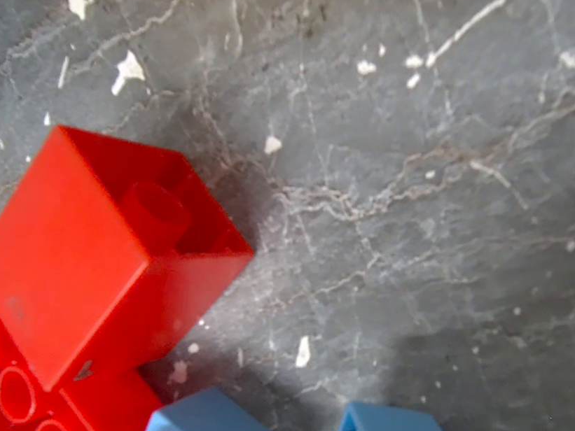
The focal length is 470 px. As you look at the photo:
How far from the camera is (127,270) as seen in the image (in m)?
0.092

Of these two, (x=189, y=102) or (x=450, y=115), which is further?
(x=189, y=102)

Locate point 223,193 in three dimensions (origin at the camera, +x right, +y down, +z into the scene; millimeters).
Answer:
(-14, -4, 120)

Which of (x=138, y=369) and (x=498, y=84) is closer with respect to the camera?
(x=498, y=84)

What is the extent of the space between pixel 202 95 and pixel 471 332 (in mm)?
82

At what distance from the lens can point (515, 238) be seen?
84 mm

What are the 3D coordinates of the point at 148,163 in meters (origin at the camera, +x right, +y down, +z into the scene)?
(-0.029, -0.010, 0.116)

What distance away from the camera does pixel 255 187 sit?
11.6 centimetres

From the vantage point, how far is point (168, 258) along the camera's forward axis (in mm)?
93

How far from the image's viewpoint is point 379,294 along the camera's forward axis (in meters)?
0.099

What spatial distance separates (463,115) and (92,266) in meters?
0.075

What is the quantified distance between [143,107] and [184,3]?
2.5cm

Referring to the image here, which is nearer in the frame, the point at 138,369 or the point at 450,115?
the point at 450,115

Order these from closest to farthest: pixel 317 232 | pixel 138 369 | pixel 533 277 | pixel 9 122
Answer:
1. pixel 533 277
2. pixel 317 232
3. pixel 138 369
4. pixel 9 122

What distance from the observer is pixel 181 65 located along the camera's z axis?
12.7 cm

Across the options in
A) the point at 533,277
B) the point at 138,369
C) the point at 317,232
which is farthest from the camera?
the point at 138,369

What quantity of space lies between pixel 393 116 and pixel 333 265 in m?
0.032

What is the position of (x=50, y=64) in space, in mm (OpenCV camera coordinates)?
(-61, -36, 151)

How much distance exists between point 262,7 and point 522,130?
0.209ft

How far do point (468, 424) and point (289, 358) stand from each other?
1.71 inches

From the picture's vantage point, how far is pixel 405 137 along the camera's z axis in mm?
97

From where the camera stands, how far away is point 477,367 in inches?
3.42

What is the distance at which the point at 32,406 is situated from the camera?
0.122m
